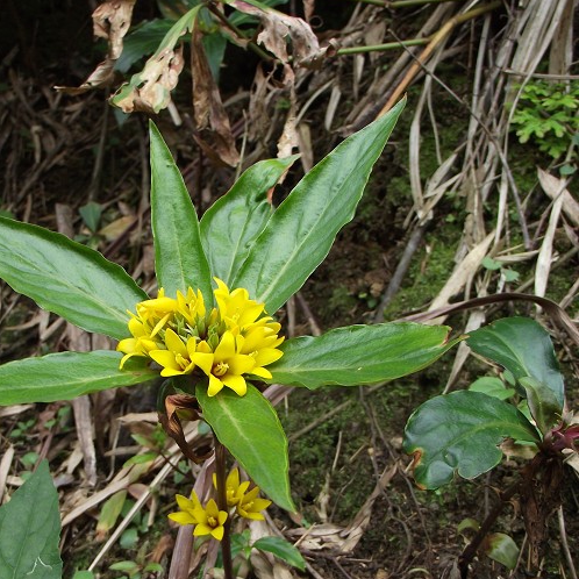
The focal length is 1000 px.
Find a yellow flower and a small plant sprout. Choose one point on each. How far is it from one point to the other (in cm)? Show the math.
Yellow flower: pixel (206, 336), depth ~ 39.2 cm
Small plant sprout: pixel (201, 319), depth ~ 39.0 cm
Gap across the image ~ 0.7 cm
Depth gap = 39.2 - 39.0 = 0.2 cm
Total distance = sqrt(gap across the image**2 + depth gap**2) = sqrt(0.7**2 + 0.2**2) = 0.7 cm
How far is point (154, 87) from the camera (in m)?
0.537
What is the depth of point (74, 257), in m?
0.417
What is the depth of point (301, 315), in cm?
62.4
